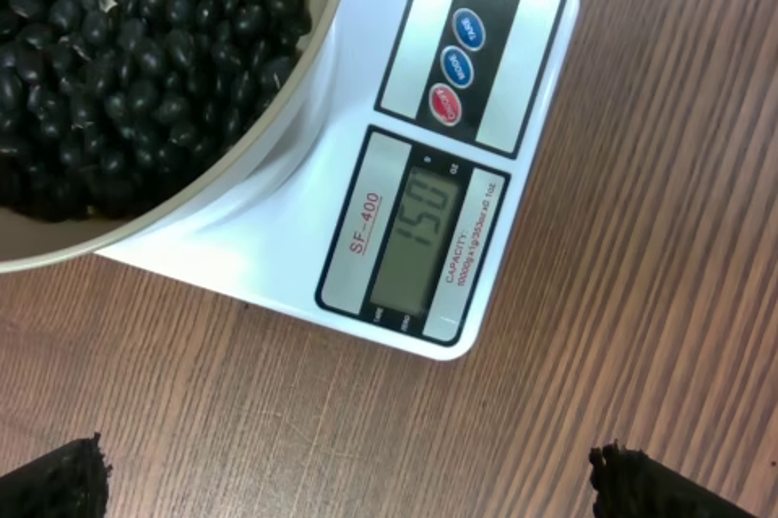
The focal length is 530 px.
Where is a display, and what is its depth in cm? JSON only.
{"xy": [421, 226], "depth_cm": 19.1}
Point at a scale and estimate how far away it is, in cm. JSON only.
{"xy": [353, 241], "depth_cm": 18.8}
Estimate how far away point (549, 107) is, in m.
0.21
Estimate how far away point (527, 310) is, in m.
0.21
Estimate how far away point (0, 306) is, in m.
0.21
